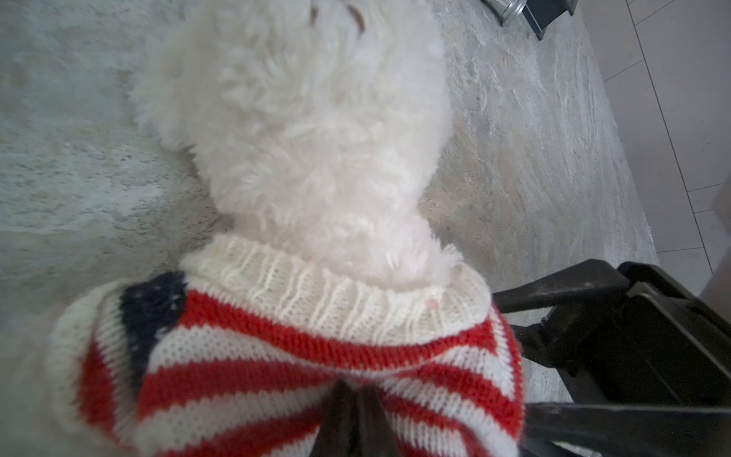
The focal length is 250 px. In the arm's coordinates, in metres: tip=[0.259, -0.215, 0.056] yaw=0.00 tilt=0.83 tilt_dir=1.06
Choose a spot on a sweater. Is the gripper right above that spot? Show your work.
Sweater: at (199, 362)
Where the gripper would land: (350, 391)
Error right in the image: about -0.050 m
Error up in the image: about 0.015 m
Image right, in the arm's axes = (cos(yaw), sin(yaw)) = (cos(0.00), sin(0.00)) = (1.000, 0.000)
Image up, in the arm's axes = (-sin(yaw), cos(yaw)) = (0.000, 1.000)
Move = error right * image right + error up * image up = -0.050 * (1.000, 0.000) + 0.015 * (0.000, 1.000) = (-0.050, 0.015) m
New position = tip + move = (0.259, -0.215) + (-0.050, 0.015) = (0.209, -0.200) m
Distance to move = sqrt((-0.050)^2 + 0.015^2) = 0.052 m
Lined up (within 0.02 m)? 0.052 >= 0.02, so no
